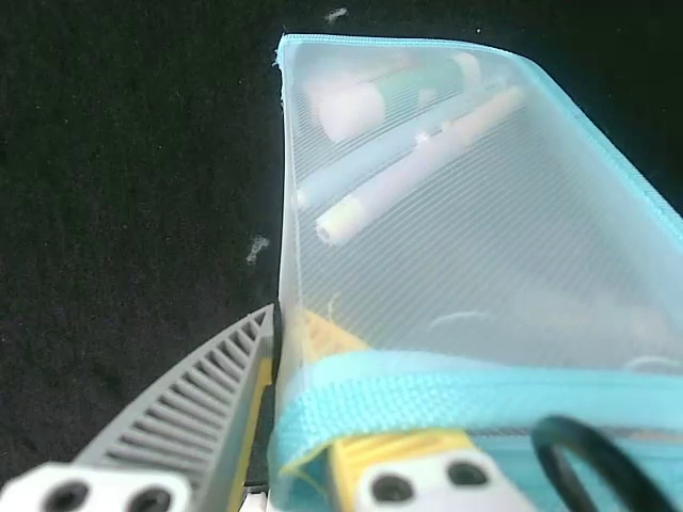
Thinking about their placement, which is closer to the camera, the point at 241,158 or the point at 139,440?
the point at 139,440

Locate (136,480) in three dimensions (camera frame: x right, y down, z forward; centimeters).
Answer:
(-2.9, 3.2, 7.0)

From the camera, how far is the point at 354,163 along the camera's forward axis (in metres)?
0.25

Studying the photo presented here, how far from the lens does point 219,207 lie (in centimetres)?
28.7

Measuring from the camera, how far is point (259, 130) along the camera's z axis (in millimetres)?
286

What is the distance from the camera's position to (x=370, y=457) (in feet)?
0.26

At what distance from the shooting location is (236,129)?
0.944 ft

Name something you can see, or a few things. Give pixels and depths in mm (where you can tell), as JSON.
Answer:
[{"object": "pouch", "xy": [470, 268]}, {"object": "white stick", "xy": [411, 176], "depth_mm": 243}]

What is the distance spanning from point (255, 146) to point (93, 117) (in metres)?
0.10

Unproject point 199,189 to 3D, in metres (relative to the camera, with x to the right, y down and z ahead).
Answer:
(-0.085, -0.040, 0.287)

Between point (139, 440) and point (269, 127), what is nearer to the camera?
point (139, 440)

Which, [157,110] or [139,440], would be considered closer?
[139,440]

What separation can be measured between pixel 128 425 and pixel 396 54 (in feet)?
0.82

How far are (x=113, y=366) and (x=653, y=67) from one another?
0.36 m

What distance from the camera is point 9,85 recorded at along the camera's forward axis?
29.0cm

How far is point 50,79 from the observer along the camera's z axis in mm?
287

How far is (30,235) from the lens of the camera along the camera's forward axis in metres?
0.29

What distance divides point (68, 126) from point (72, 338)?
12.6 centimetres
